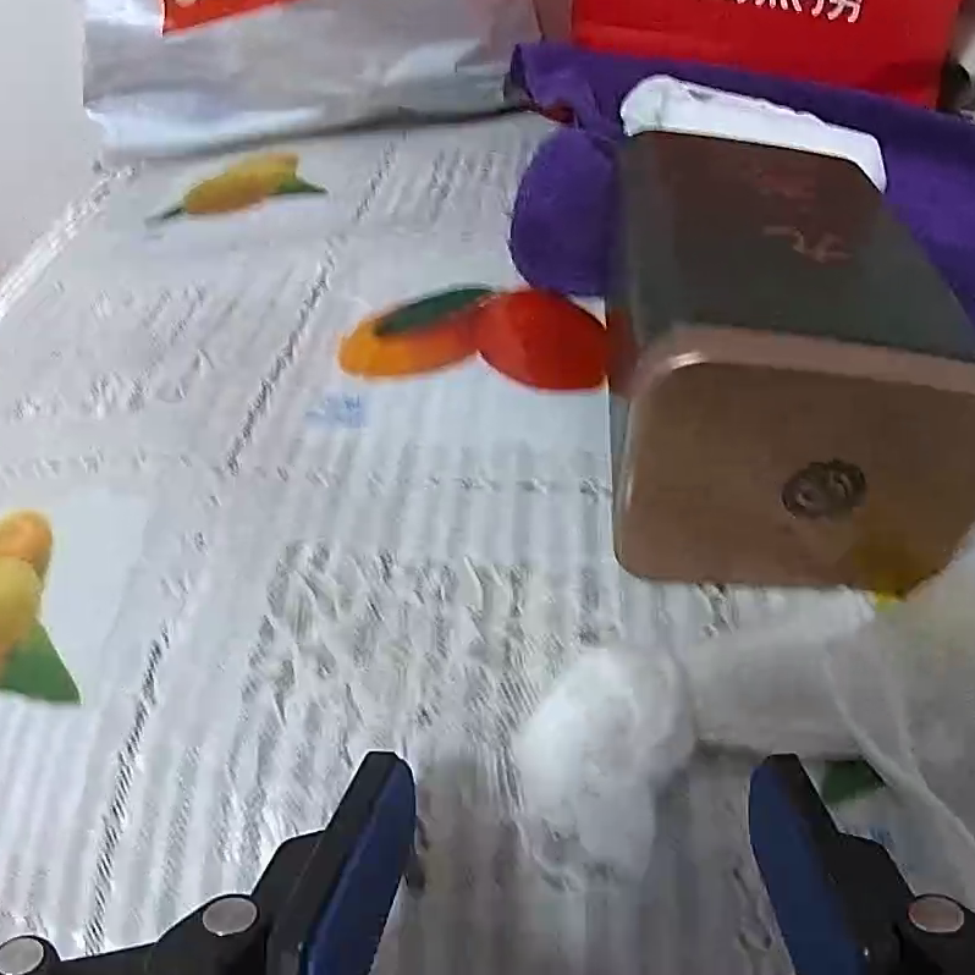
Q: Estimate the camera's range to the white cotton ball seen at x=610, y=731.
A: 13.8 cm.
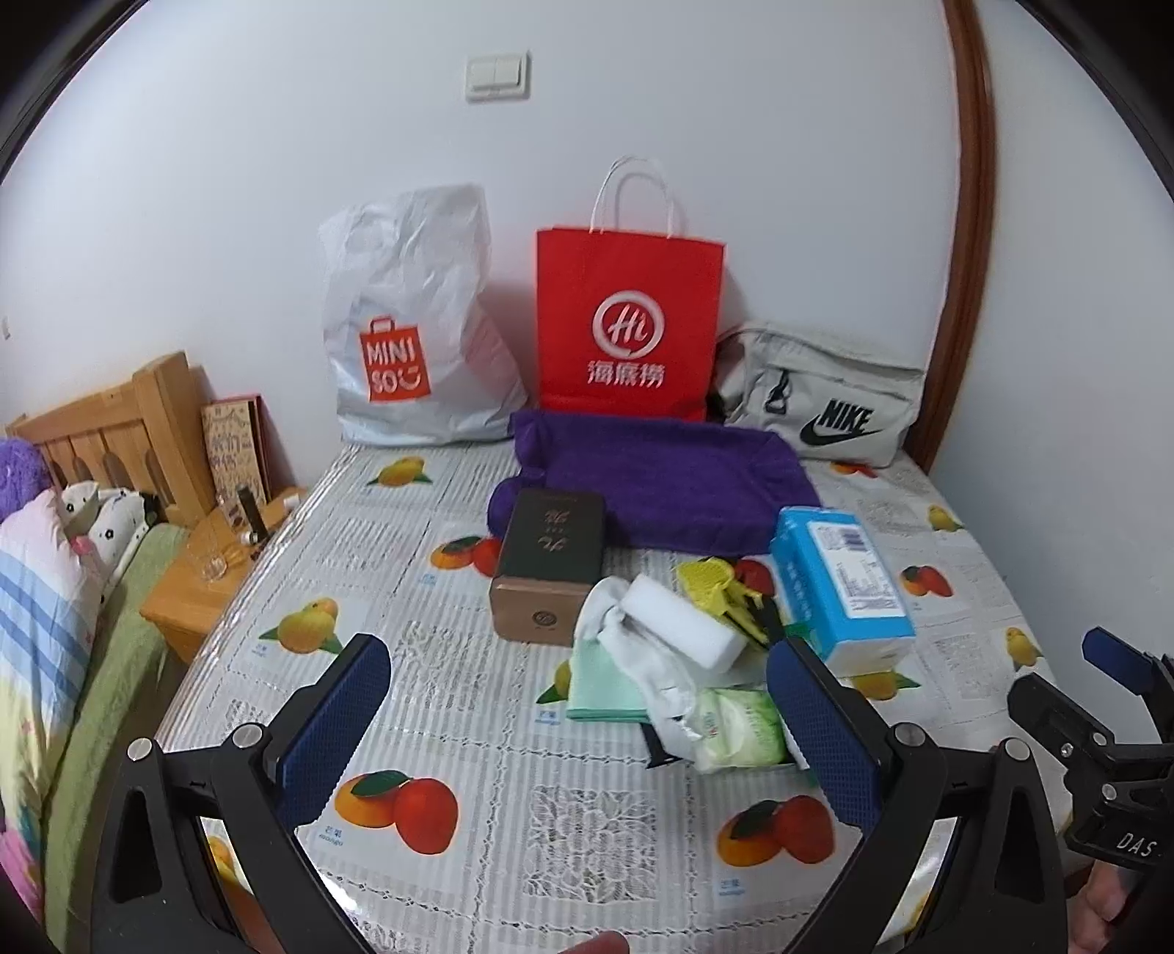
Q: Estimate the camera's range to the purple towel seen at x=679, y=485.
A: 51.8 cm.
